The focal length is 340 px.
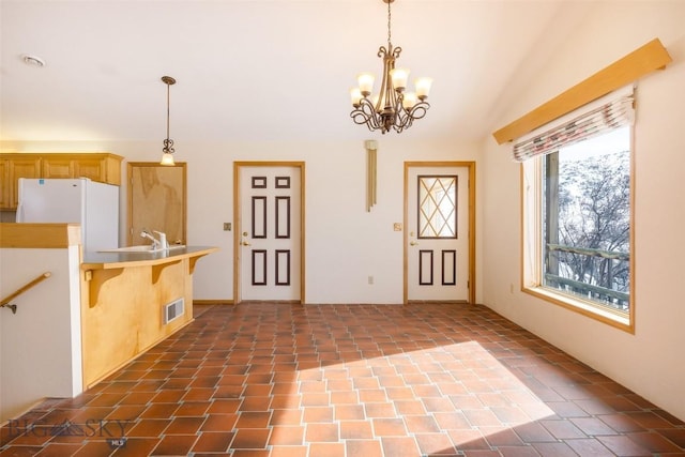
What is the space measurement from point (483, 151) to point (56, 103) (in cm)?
537

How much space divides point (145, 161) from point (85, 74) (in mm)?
1374

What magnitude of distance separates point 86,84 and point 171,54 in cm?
119

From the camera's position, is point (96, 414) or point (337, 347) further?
point (337, 347)

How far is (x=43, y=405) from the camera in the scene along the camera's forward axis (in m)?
2.13

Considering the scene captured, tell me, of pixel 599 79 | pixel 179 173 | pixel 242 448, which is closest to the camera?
pixel 242 448

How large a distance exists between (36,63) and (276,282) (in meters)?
3.52

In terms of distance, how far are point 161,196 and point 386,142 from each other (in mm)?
3249

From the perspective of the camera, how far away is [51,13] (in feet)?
9.16

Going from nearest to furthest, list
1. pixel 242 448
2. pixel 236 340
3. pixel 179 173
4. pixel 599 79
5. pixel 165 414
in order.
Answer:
1. pixel 242 448
2. pixel 165 414
3. pixel 599 79
4. pixel 236 340
5. pixel 179 173

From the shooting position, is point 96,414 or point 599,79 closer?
point 96,414

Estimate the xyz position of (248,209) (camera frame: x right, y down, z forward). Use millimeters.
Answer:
(-1347, -277, 4820)

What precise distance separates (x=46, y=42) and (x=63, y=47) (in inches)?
5.0

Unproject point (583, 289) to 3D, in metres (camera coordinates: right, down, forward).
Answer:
(2.16, 0.55, 3.00)

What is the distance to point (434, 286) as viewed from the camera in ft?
15.9

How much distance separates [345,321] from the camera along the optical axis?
3.91m

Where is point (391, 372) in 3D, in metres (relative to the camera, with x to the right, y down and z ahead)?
(0.37, 1.10, 2.55)

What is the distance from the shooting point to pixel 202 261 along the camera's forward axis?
4.69 m

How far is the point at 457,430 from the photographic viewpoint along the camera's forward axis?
1848mm

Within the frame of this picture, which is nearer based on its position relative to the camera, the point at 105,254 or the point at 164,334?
the point at 105,254

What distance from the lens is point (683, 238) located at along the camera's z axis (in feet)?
6.40

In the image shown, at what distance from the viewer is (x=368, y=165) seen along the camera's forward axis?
4.69m

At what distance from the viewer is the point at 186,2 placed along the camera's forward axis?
107 inches
